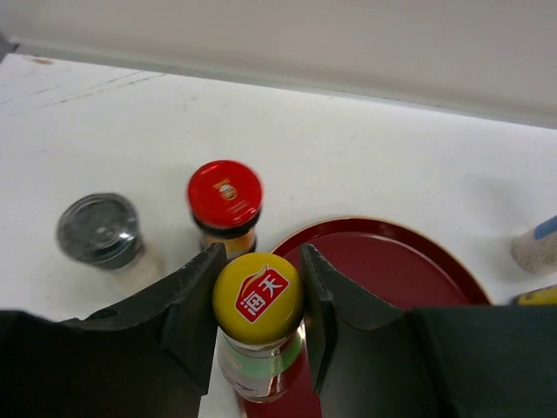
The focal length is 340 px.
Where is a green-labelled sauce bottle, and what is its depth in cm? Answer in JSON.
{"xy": [258, 296], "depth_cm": 11.6}
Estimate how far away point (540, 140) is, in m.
0.55
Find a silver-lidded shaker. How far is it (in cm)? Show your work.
Location: (100, 231)
Endpoints: (79, 261), (138, 229)
Size in the image = sqrt((138 - 79)**2 + (261 - 229)**2) = 67 px
True size ~ 5.0 cm
Distance = focal length * true size / size in the image = 340 * 5.0 / 67 = 25.4 cm
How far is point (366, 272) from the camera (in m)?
0.41
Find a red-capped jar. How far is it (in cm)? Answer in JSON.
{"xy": [224, 196], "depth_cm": 28.9}
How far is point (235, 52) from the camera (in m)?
0.53
